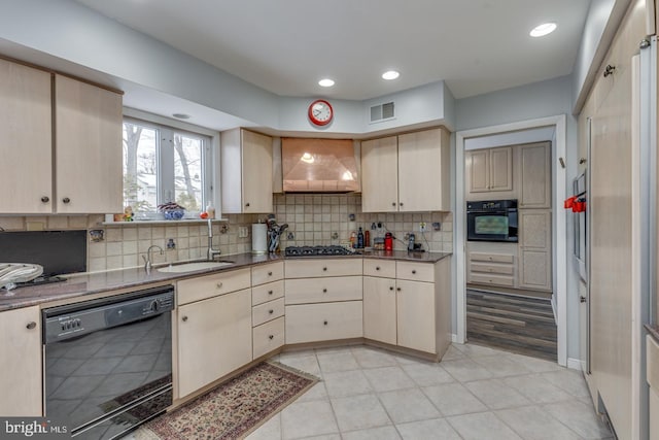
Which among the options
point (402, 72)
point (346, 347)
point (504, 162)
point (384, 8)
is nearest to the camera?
point (384, 8)

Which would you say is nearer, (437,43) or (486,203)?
(437,43)

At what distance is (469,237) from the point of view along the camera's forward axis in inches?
207

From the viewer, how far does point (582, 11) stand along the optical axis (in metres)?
1.78

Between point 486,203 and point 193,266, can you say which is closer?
point 193,266

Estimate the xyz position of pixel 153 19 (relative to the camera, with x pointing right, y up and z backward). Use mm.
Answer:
(-1025, 1172, -1812)

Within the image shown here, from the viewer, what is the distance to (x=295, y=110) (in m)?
3.01

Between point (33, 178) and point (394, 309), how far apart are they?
8.89 feet

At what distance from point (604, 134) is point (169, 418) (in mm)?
2908

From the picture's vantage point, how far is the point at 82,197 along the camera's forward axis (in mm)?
1835

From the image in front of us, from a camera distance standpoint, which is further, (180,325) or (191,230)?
(191,230)

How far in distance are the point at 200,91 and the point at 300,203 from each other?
5.19 ft

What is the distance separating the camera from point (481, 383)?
2365mm

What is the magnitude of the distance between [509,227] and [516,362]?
2.66 m

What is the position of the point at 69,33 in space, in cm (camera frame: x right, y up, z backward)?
(-136, 97, -162)

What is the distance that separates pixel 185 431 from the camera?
1.85m

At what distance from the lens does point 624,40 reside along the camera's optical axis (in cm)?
126

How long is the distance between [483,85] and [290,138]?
74.0 inches

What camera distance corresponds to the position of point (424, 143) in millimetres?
2969

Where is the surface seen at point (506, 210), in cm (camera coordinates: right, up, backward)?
(275, 14, -482)

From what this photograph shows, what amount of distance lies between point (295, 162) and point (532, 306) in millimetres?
3762

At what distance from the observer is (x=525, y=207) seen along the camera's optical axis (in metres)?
4.74

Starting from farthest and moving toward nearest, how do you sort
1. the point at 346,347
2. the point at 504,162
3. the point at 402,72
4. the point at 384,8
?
the point at 504,162 > the point at 346,347 > the point at 402,72 > the point at 384,8
